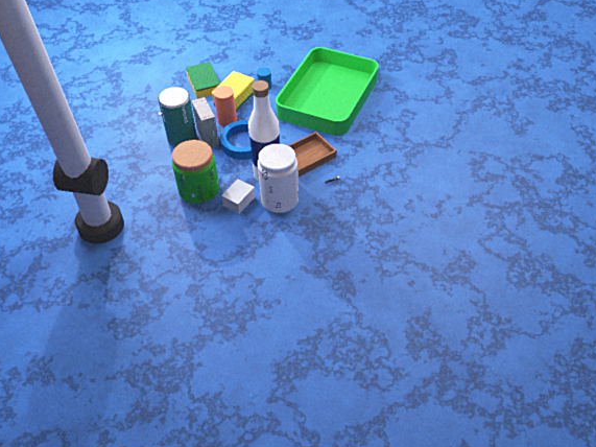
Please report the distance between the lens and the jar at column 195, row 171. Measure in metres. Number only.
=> 1.28
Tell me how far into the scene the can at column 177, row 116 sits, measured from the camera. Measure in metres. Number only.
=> 1.38
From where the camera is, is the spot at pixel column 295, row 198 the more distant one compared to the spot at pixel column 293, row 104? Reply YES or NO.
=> NO
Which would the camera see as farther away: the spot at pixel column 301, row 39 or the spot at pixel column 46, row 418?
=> spot at pixel column 301, row 39
